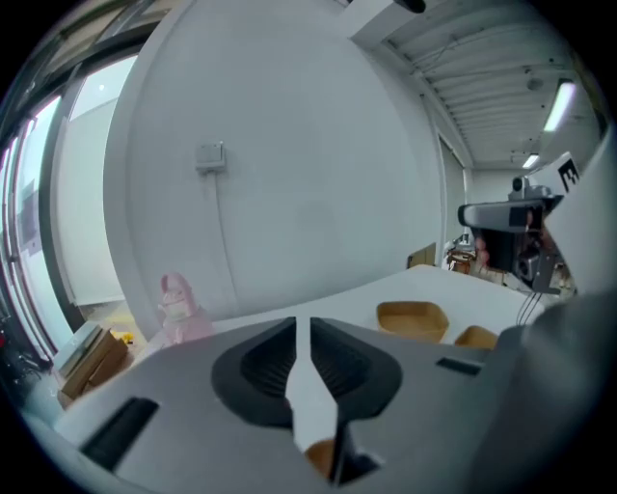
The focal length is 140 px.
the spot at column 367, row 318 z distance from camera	36.2 centimetres
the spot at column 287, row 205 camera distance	48.1 centimetres
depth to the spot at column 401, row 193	77.7 centimetres
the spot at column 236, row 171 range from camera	39.3 centimetres
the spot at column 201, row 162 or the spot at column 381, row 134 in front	The spot at column 201, row 162
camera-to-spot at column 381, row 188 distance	68.2 centimetres
